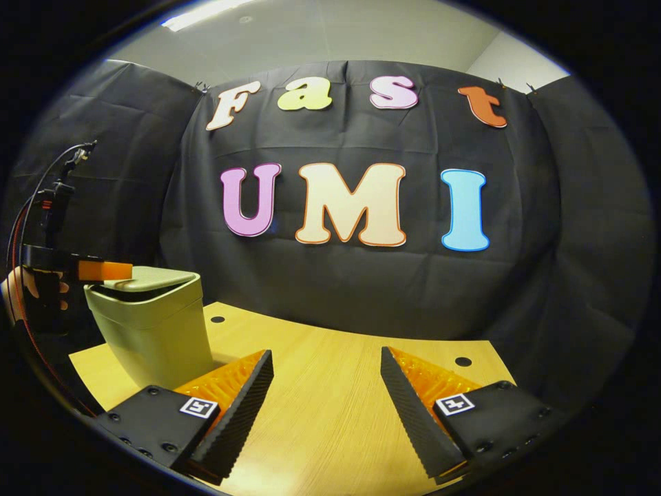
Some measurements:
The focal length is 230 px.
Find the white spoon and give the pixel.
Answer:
The camera can't see the white spoon from here.
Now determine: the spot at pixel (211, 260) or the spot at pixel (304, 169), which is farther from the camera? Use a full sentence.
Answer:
Between the spot at pixel (211, 260) and the spot at pixel (304, 169), the one lying at greater depth is the spot at pixel (211, 260).
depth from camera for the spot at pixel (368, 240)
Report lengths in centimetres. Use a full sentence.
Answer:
The spot at pixel (368, 240) appears at a camera distance of 72.2 cm.
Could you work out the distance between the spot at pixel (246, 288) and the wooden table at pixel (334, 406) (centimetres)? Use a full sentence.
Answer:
The distance of the spot at pixel (246, 288) from the wooden table at pixel (334, 406) is about 64.6 cm.
